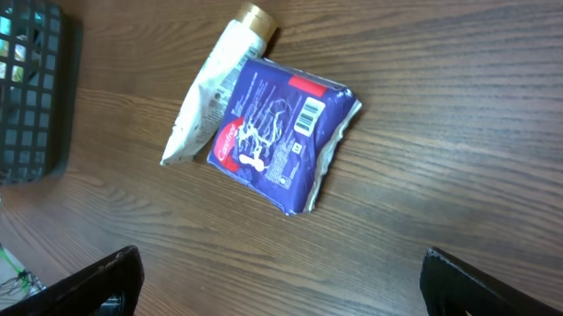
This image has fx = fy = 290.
[request] How far is the surface at 416,232 from where the picture was taken? Report lengths in mm. Roughly is fine. Leave out the unit.
[reply] 266
[request] Is it the case that the surface at 322,205 is closer to the camera than the surface at 35,125? Return a boolean.
[reply] true
[request] Of the surface at 289,242 and the surface at 275,188, which has the smaller depth?
[reply] surface at 275,188
[request] What's the distance from my viewpoint to the surface at 370,273? Report lengths in mm. Roughly is fine. Leave out the unit.
[reply] 284
[request] What's the depth to the surface at 458,288? Report lengths in mm. Roughly is fine. Leave out the unit.
[reply] 75
[request] Estimate the real-world distance between the surface at 289,242 and the surface at 458,288. Report lengths in mm. Roughly is fine. Leave out the unit.
[reply] 265
[request] how far apart the surface at 322,205 and the surface at 370,273
Report lengths in mm. Roughly is fine. Leave out the unit.
[reply] 82
